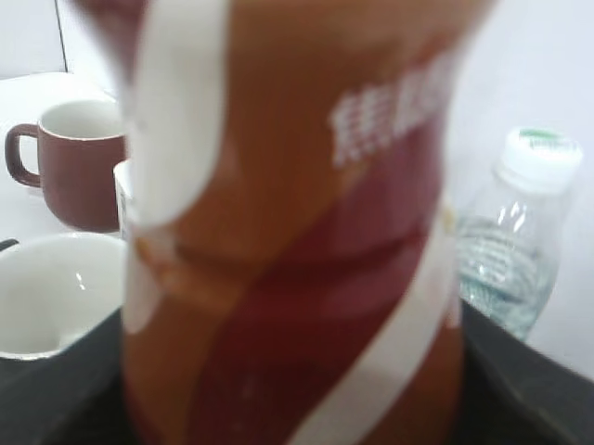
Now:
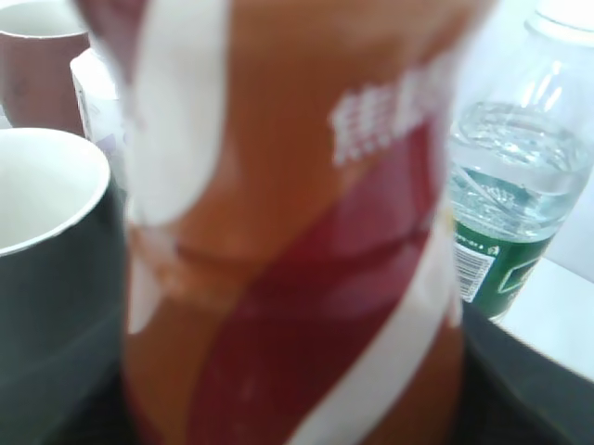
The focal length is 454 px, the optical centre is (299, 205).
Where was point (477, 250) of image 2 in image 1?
hidden
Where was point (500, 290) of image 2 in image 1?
hidden
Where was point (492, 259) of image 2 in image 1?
hidden
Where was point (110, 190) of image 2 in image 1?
hidden
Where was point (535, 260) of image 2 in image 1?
hidden
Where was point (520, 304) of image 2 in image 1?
hidden
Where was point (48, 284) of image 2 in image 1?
hidden
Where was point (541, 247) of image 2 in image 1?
hidden
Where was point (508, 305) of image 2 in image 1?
hidden
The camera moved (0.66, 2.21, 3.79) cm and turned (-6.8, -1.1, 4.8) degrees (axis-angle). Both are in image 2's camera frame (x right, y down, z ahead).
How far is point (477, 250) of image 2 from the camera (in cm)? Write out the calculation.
In image 1: hidden, so can't triangulate
Depth by eye ≈ 19.5 cm
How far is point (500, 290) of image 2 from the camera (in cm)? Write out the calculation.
In image 1: hidden, so can't triangulate
Depth by eye ≈ 20.7 cm
